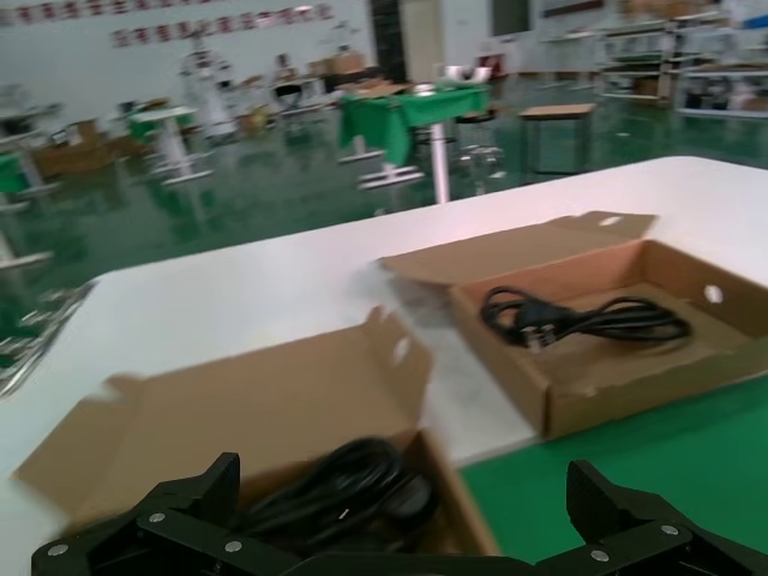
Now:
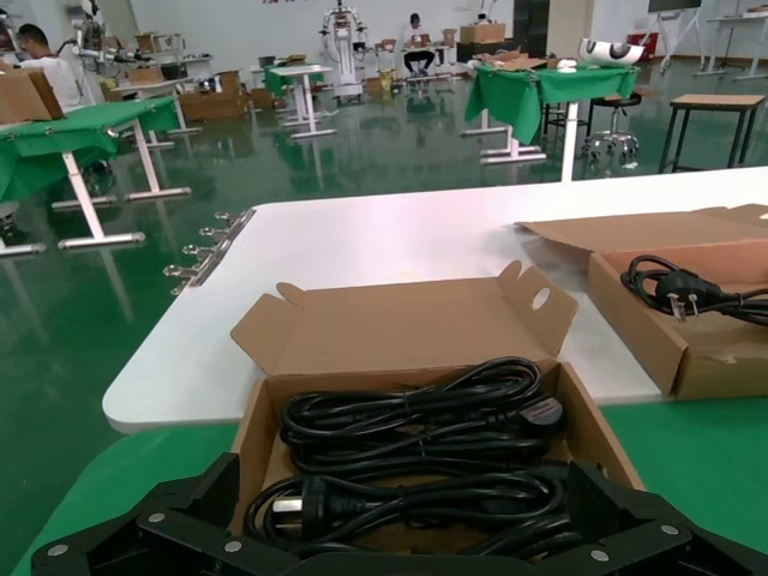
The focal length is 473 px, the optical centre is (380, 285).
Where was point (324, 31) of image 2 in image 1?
[186, 73]
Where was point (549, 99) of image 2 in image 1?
[413, 121]
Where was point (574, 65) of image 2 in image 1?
[431, 88]
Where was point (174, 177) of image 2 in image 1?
[33, 241]
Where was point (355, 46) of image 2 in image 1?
[221, 85]
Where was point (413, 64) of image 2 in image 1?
[284, 98]
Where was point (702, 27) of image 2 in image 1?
[536, 47]
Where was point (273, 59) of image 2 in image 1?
[131, 105]
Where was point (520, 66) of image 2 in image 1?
[382, 93]
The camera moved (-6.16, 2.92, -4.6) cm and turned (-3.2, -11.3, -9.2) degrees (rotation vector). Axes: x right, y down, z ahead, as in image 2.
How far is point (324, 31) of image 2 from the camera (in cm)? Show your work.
In image 1: (186, 73)
Lens distortion: small
Without the rotation = (186, 73) rotated by (3.2, 11.3, 9.2) degrees = (321, 32)
Shift in x = 321 - 324 = -3 px, too small to triangulate
Estimated depth ≈ 575.5 cm
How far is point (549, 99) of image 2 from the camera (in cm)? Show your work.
In image 1: (413, 121)
Lens distortion: small
Without the rotation = (413, 121) rotated by (3.2, 11.3, 9.2) degrees = (541, 99)
Shift in x = 541 - 549 = -8 px, too small to triangulate
Estimated depth ≈ 223.8 cm
